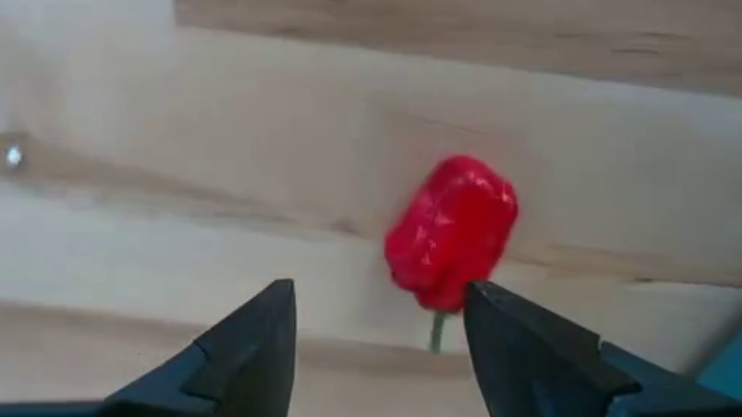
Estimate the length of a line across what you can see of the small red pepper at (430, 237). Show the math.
Real size ~ 2.7 cm
Endpoints: (400, 217), (487, 276)
Apparent size = sqrt((487 - 400)**2 + (276 - 217)**2) = 105 px
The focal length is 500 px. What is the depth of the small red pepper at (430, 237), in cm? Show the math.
Distance = focal length * real size / apparent size = 500 * 2.7 / 105 = 12.9 cm
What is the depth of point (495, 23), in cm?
10.5
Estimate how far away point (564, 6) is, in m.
0.103
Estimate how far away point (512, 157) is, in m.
0.121
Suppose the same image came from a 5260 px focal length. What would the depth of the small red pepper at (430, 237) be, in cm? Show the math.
Distance = focal length * real size / apparent size = 5260 * 2.7 / 105 = 135.3 cm
